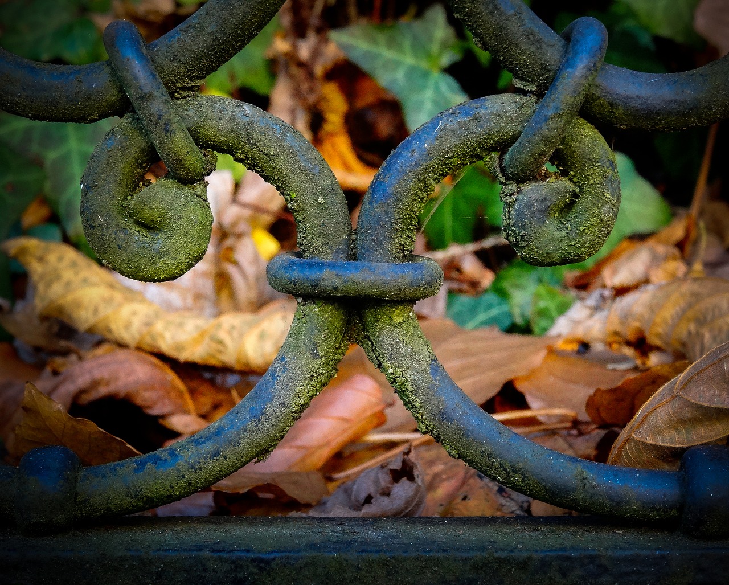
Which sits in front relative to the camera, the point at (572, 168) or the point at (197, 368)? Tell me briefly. I'd say the point at (572, 168).
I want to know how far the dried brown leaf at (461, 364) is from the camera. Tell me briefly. Roughly 44.0 cm.
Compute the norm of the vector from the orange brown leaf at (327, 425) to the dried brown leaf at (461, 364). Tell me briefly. Straight line: 7.4 cm.
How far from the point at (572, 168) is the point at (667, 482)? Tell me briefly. Approximately 9.6 cm.
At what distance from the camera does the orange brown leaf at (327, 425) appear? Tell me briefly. Its depth is about 40.1 cm.
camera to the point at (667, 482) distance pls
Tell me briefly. About 28.5 cm from the camera.
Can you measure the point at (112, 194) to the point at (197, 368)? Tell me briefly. About 20.7 cm, straight-line.
